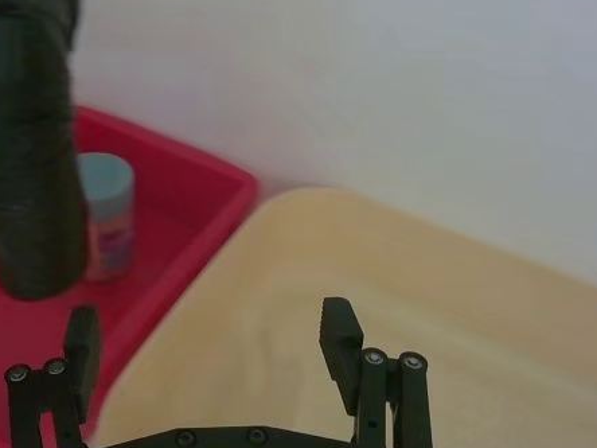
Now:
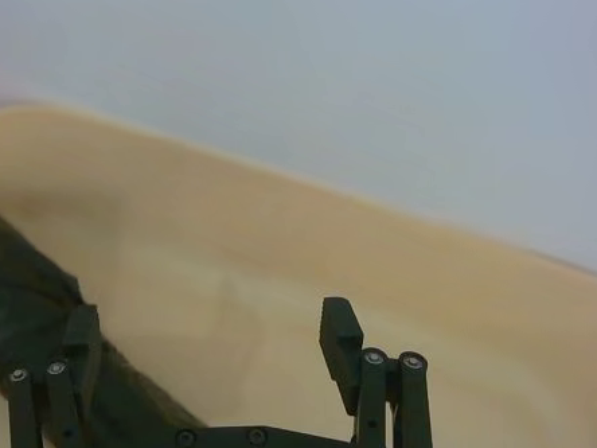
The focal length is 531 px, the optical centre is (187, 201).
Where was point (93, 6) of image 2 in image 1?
[382, 129]
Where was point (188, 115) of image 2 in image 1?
[438, 205]
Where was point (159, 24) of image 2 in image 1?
[428, 143]
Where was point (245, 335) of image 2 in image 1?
[467, 385]
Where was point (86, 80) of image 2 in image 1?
[364, 176]
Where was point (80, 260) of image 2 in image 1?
hidden
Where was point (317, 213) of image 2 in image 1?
[538, 290]
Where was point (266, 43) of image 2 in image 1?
[507, 159]
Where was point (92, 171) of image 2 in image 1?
[356, 241]
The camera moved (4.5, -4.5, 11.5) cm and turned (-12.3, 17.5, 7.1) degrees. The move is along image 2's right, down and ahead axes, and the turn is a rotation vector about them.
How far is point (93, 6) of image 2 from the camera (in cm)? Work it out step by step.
Same point in image 1: (382, 129)
Lens distortion: small
With the camera's turn undone = (382, 129) rotated by (12.3, -17.5, -7.1) degrees = (200, 1)
Shift in x = 200 − 93 = 107 px
Pixels from centre = 200 − 187 = 13 px
Depth = (focal length × move right − pixels from centre × move ahead) ÷ shift = (531 × 4.5 − 13 × 11.5) ÷ 107 = (2389.5 − 149.5) ÷ 107 = 2240 ÷ 107 = 20.9 cm
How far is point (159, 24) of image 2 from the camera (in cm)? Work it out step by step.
Same point in image 1: (428, 143)
Lens distortion: small
With the camera's turn undone = (428, 143) rotated by (12.3, -17.5, -7.1) degrees = (243, 13)
Shift in x = 243 − 159 = 84 px
Pixels from centre = 243 − 187 = 56 px
Depth = (focal length × move right − pixels from centre × move ahead) ÷ shift = (531 × 4.5 − 56 × 11.5) ÷ 84 = (2389.5 − 644) ÷ 84 = 1745.5 ÷ 84 = 20.8 cm
